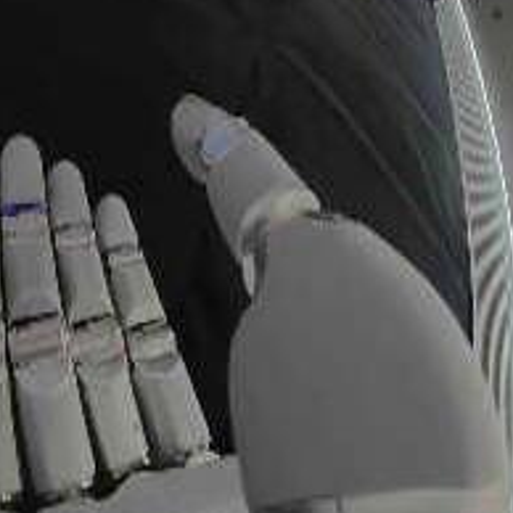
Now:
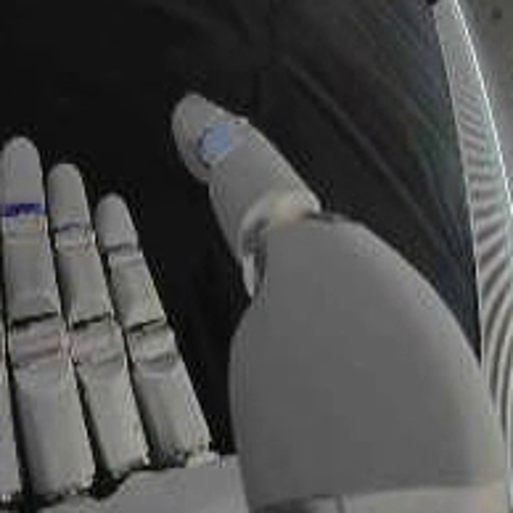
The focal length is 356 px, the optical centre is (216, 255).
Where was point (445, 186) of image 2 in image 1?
[443, 185]
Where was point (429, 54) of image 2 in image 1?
[429, 51]
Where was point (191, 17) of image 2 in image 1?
[192, 4]
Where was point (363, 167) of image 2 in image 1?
[362, 162]
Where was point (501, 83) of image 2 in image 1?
[500, 82]
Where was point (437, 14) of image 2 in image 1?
[438, 10]
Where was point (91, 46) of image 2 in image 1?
[89, 31]
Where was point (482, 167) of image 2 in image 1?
[479, 166]
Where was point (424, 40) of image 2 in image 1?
[424, 36]
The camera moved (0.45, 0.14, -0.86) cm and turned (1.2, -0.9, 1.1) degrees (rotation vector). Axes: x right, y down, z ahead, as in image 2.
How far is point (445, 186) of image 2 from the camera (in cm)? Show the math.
Match in image 1: (443, 185)
Lens distortion: too large to triangulate
Estimated depth ≈ 149.4 cm
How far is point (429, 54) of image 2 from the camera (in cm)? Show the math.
Match in image 1: (429, 51)
Lens distortion: too large to triangulate
Estimated depth ≈ 181.4 cm
